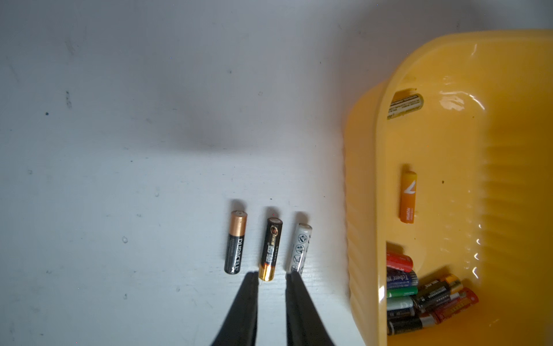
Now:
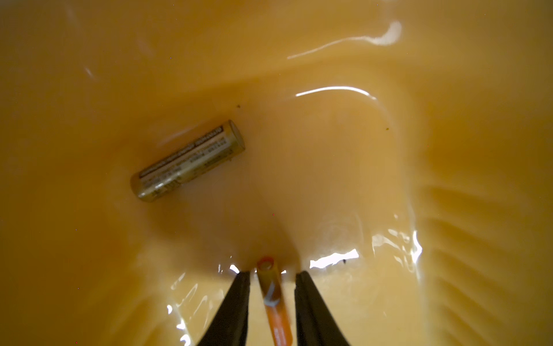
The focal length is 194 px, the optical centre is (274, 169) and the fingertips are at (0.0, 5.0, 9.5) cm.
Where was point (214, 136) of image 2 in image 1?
[413, 98]
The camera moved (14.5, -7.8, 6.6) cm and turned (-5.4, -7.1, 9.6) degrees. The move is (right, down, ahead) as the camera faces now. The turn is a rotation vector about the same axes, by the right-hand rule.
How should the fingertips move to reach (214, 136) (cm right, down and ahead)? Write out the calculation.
Same point in image 1: (413, 98)
Lens distortion: small
With the camera's turn undone = (413, 98) rotated by (5.4, 7.1, -9.6) degrees = (443, 39)
Disparity in x = 443 − 214 = 229 px
Pixels from centre = 443 − 274 = 169 px
Depth = (focal length × move right − pixels from centre × move ahead) / disparity = (194 × 14.5 − 169 × 6.6) / 229 = (2813 − 1115.4) / 229 = 1697.6 / 229 = 7.4 cm
Right of the camera = (x − centre x) × depth / focal length = (214 − 274) × 7.4 / 194 = -2.3 cm
Down from the camera = (y − centre y) × depth / focal length = (136 − 169) × 7.4 / 194 = -1.3 cm
Offset = (right, down, depth) − fingertips = (-2.3, -1.3, 7.4) − (0.0, 5.0, 9.5) = (-2.3, -6.3, -2.1) cm
Between the fingers? no
